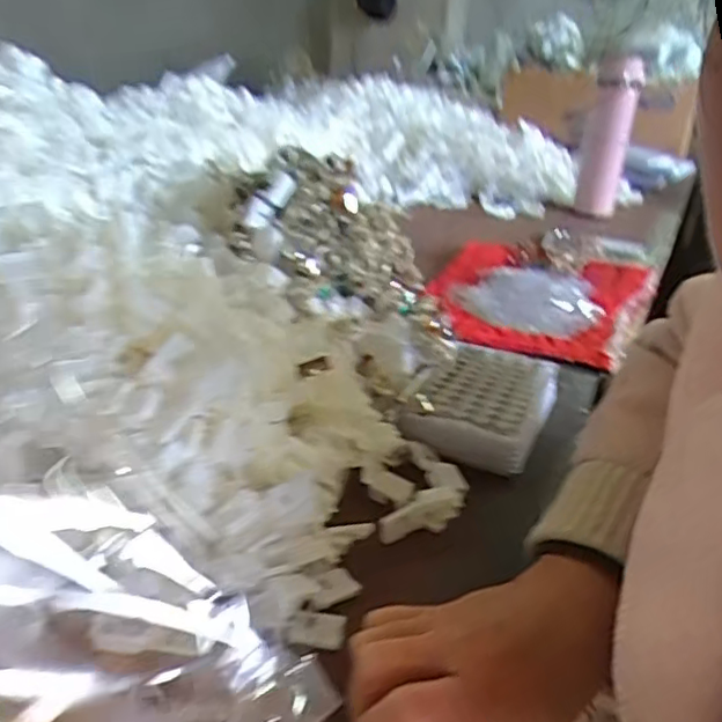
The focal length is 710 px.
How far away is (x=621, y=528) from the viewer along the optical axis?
359 millimetres

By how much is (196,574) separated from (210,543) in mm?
17

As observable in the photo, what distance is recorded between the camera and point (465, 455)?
1.633 ft

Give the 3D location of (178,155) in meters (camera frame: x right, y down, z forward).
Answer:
(-0.191, -0.215, 0.746)

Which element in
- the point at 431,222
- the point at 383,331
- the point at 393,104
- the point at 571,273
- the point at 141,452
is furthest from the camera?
the point at 393,104

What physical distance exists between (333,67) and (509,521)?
2.148m

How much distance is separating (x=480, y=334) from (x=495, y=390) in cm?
17.0

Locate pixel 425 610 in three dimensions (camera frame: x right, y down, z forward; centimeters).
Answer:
(3.1, 12.1, 34.5)

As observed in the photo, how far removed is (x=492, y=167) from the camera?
4.103 feet

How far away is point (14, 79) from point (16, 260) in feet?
1.352

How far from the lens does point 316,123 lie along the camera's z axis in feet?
3.740

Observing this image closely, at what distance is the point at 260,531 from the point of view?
38.1cm

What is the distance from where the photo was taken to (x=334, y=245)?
594mm

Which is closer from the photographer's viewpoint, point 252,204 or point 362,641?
point 362,641

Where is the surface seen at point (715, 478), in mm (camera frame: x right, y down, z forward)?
(124, 41, 250)

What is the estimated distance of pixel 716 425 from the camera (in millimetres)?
260

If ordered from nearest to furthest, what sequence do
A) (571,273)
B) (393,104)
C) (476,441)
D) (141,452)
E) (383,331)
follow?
(141,452), (476,441), (383,331), (571,273), (393,104)

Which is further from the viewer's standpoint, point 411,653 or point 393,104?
point 393,104

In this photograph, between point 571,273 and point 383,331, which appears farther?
point 571,273

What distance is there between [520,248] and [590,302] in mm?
172

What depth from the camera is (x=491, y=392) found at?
53.0 cm

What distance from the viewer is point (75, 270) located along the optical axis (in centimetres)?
40.6

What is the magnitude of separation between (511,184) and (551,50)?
0.372 metres
